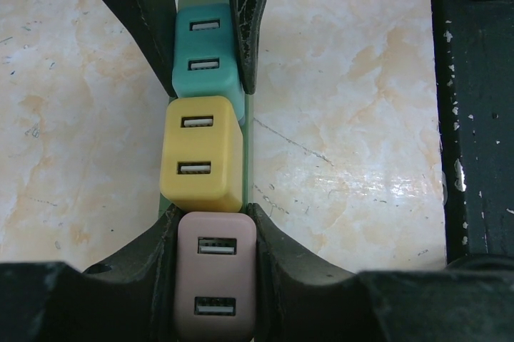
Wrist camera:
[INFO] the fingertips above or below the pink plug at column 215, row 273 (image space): above
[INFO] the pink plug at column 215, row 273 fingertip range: 6 cm
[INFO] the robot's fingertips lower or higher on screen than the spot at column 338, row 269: higher
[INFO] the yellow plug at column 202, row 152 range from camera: 11 cm
